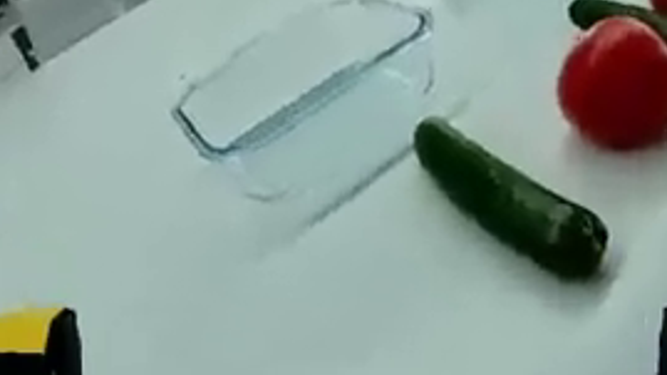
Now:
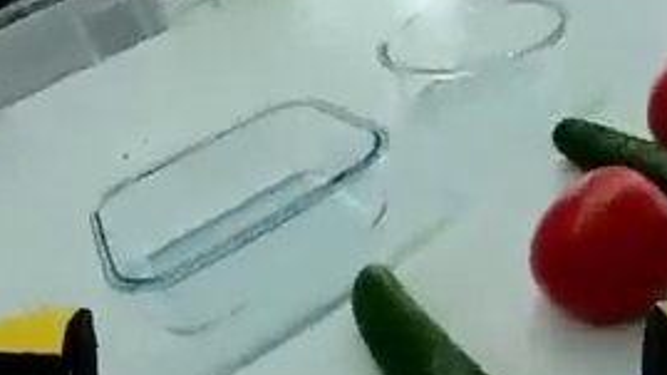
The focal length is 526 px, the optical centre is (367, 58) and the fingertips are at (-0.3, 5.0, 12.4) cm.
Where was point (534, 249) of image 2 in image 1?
[560, 89]
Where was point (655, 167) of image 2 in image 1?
[655, 23]
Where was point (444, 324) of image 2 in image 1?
[494, 151]
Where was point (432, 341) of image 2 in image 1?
[487, 164]
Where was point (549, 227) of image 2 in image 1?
[570, 68]
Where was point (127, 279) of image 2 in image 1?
[215, 148]
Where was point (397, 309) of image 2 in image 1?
[455, 145]
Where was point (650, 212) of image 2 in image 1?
[652, 53]
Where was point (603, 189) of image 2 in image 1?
[610, 33]
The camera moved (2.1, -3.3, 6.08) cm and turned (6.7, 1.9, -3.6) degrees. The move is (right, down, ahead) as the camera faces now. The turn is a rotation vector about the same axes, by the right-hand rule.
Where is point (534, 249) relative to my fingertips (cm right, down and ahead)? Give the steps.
In image 1: (560, 89)
Lens distortion: too large to triangulate
Depth ≈ 22.3 cm
Right of the camera ≈ 7.7 cm
Down from the camera ≈ 8.8 cm
From the fingertips = (right, down, depth) - fingertips = (7.7, 8.8, 22.3) - (-0.3, 5.0, 12.4) = (8.0, 3.8, 9.9) cm
Between the fingers? no
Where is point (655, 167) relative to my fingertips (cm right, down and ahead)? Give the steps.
In image 1: (655, 23)
Lens distortion: too large to triangulate
Depth ≈ 26.4 cm
Right of the camera ≈ 16.5 cm
Down from the camera ≈ 6.2 cm
From the fingertips = (right, down, depth) - fingertips = (16.5, 6.2, 26.4) - (-0.3, 5.0, 12.4) = (16.8, 1.2, 14.0) cm
Between the fingers? no
